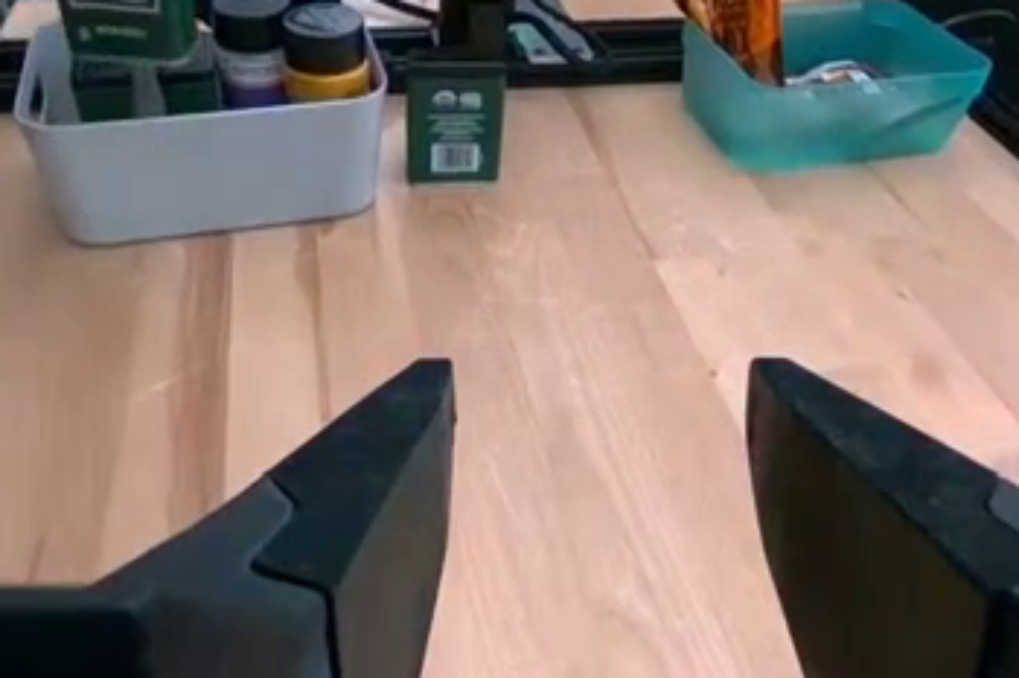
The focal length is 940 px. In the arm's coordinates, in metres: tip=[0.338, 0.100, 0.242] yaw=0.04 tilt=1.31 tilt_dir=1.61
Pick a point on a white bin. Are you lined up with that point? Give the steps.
White bin: pixel (176, 176)
Where the gripper would land if it went straight down: below the picture
Gap right in the picture ~ -0.191 m
Gap up in the picture ~ 0.348 m
Picture right, in the arm's axes = (cos(yaw), sin(yaw)) = (cos(0.04), sin(0.04)) = (0.999, 0.040)
Picture up, in the arm's axes = (-sin(yaw), cos(yaw)) = (-0.040, 0.999)
Move = gap right * picture right + gap up * picture up = -0.191 * (0.999, 0.040) + 0.348 * (-0.040, 0.999) = (-0.205, 0.340) m
Goal = tip + move = (0.338, 0.100) + (-0.205, 0.340) = (0.133, 0.440) m
Distance to move = sqrt((-0.205)**2 + 0.340**2) = 0.397 m
Lined up (within 0.02 m)? 0.397 >= 0.02, so no
